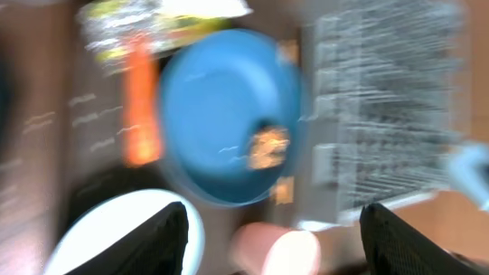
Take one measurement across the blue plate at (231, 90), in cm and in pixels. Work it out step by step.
Actual size ~ 20.0 cm
Edges: (232, 30), (232, 205)
Size in the image = 205 - 30 = 175 px
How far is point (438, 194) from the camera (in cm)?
88.5
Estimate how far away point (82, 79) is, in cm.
27.5
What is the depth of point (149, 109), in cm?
29.1
